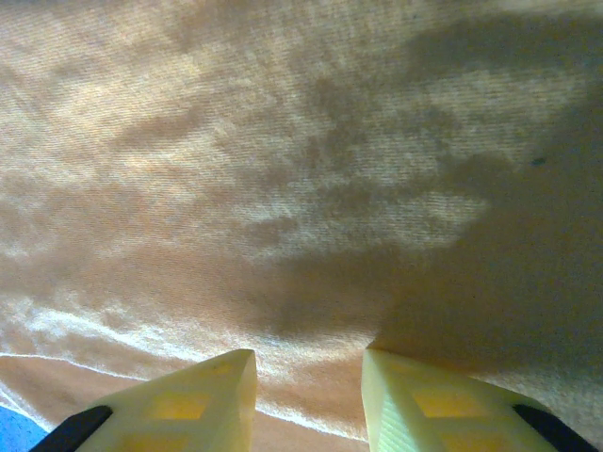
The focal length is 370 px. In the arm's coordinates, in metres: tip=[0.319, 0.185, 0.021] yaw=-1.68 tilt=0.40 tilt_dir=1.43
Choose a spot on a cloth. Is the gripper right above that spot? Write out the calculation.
Cloth: at (308, 183)
Where the gripper would land: (320, 344)
Gap right in the picture ≈ -0.004 m
Gap up in the picture ≈ 0.045 m
Picture right, in the arm's axes = (cos(yaw), sin(yaw)) = (cos(-1.68), sin(-1.68)) = (-0.109, -0.994)
Picture up, in the arm's axes = (-sin(yaw), cos(yaw)) = (0.994, -0.109)
Move = gap right * picture right + gap up * picture up = -0.004 * (-0.109, -0.994) + 0.045 * (0.994, -0.109) = (0.045, -0.001) m
New position = tip + move = (0.319, 0.185) + (0.045, -0.001) = (0.364, 0.184) m
Length of the move = sqrt(0.045^2 + (-0.001)^2) = 0.045 m
Lined up (within 0.02 m)? 0.045 >= 0.02, so no
